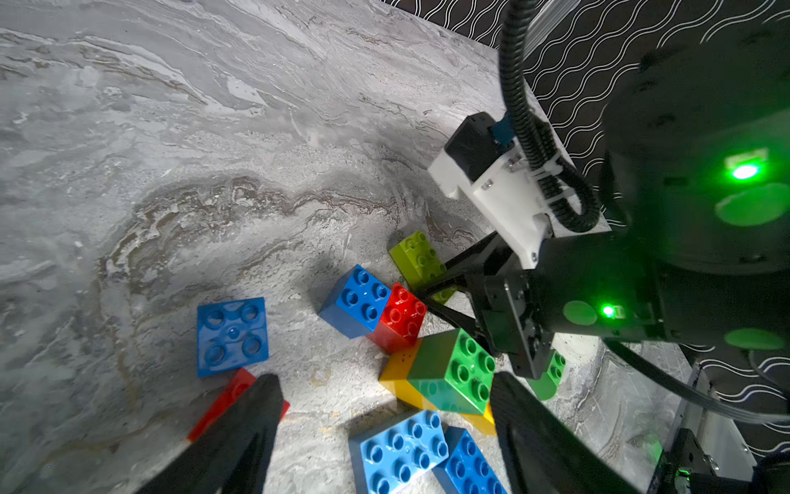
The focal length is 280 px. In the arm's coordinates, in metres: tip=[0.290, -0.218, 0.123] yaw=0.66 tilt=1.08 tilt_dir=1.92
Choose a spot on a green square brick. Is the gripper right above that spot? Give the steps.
Green square brick: at (451, 374)
Going straight down, the gripper lands at: (304, 399)
Offset right in the image ≈ 0.061 m
Offset up in the image ≈ 0.011 m
Image right, in the arm's axes = (cos(yaw), sin(yaw)) = (cos(0.66), sin(0.66)) = (0.790, 0.613)
Image up, in the arm's axes = (-sin(yaw), cos(yaw)) = (-0.613, 0.790)
Move = offset right · image right + offset up · image up = 0.061 · (0.790, 0.613) + 0.011 · (-0.613, 0.790) = (0.041, 0.046) m
Target = tip + move = (0.290, -0.218) + (0.041, 0.046) = (0.331, -0.172) m
Distance to move = √(0.041² + 0.046²) = 0.062 m
Lined up (within 0.02 m)? 0.062 ≥ 0.02, so no
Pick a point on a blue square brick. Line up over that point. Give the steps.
Blue square brick: at (231, 323)
Going straight down, the gripper lands at: (304, 399)
Offset right in the image ≈ -0.053 m
Offset up in the image ≈ 0.031 m
Image right, in the arm's axes = (cos(yaw), sin(yaw)) = (cos(0.66), sin(0.66)) = (0.790, 0.613)
Image up, in the arm's axes = (-sin(yaw), cos(yaw)) = (-0.613, 0.790)
Move = offset right · image right + offset up · image up = -0.053 · (0.790, 0.613) + 0.031 · (-0.613, 0.790) = (-0.061, -0.008) m
Target = tip + move = (0.290, -0.218) + (-0.061, -0.008) = (0.229, -0.226) m
Distance to move = √((-0.061)² + (-0.008)²) = 0.062 m
Lined up before the move (within 0.02 m)? 0.062 ≥ 0.02, so no
